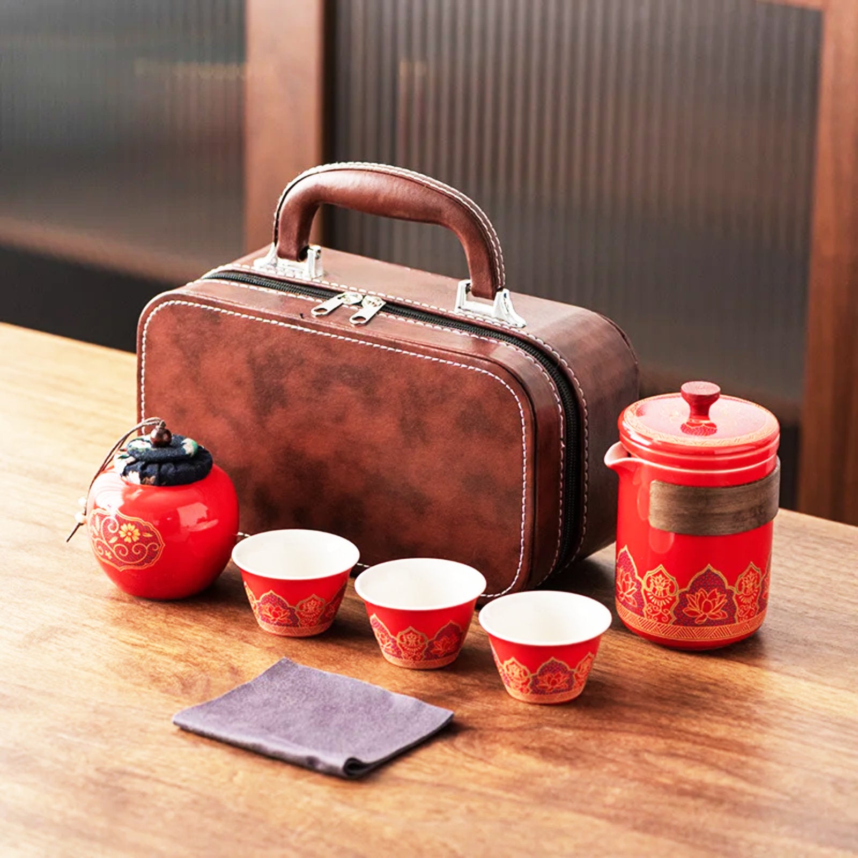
The red ceramic teacup at 545,642 is how far from the camera? Reply in plain English. Answer: Approximately 103.4 cm.
The teapot lid at 699,427 is how far from the camera? Reply in plain English. Answer: Approximately 105.6 cm.
The gray cloth is how far from the camera? Reply in plain English. Answer: Approximately 99.8 cm.
